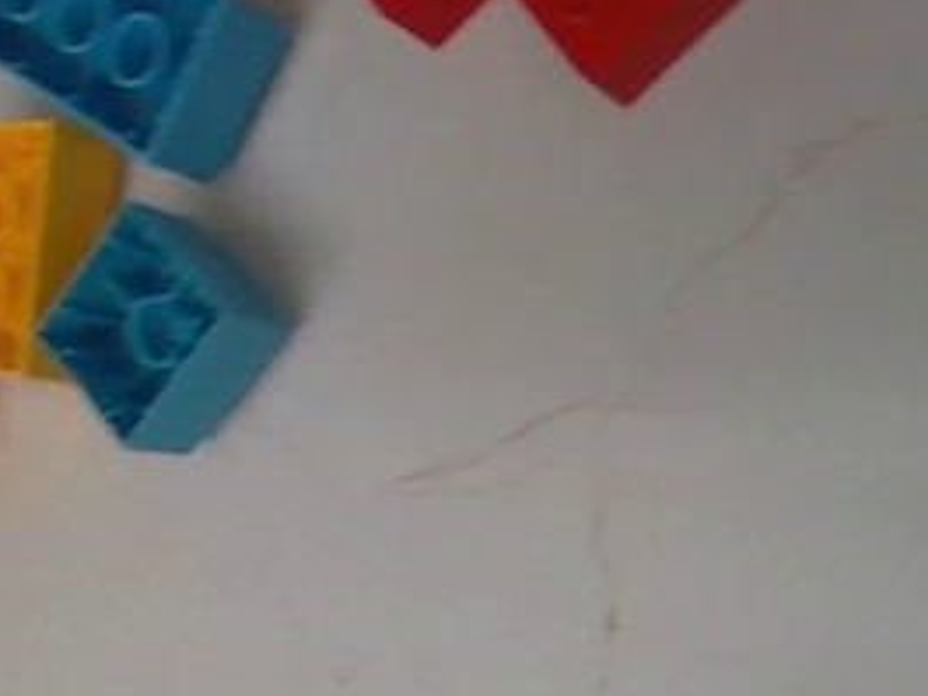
Question: If the upright yellow-orange brick near column 8, row 239 and the small blue brick near column 162, row 323 exchange spots in this image, where does the upright yellow-orange brick near column 8, row 239 sit relative to the small blue brick near column 162, row 323, right or left?
Answer: right

Question: Suppose the upright yellow-orange brick near column 8, row 239 is dragged straight away from the small blue brick near column 162, row 323. Which way does it move in the camera's view, left or right?
Answer: left

Question: Cropping slivers off the image's upper edge, which object is lost sooner, the long blue brick near column 113, row 26 or the small blue brick near column 162, row 323?
Answer: the long blue brick

